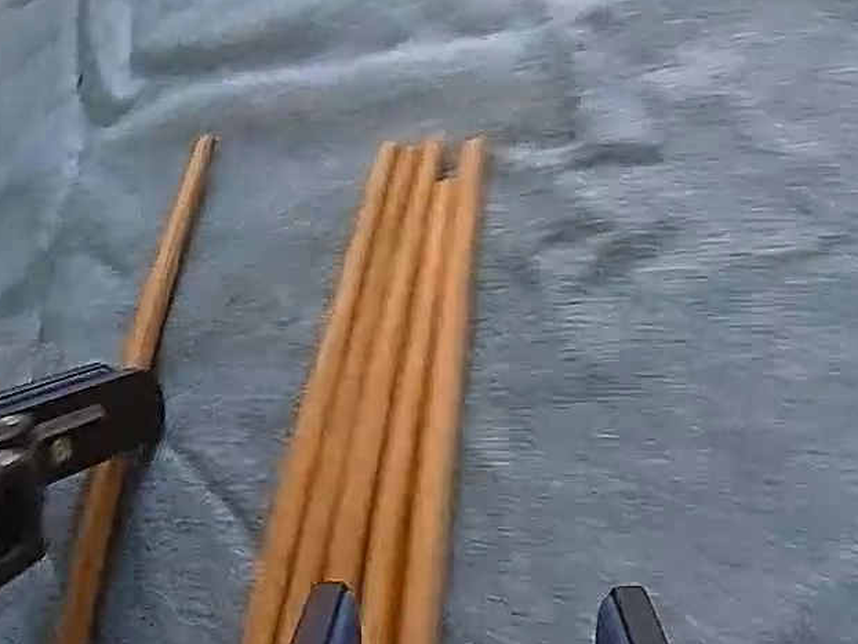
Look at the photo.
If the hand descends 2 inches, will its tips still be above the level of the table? nope
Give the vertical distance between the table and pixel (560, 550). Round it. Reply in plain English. Measured up from the table, pixel (560, 550) is at 0 inches.
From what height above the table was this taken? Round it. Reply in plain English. The camera is 6 inches above the table.
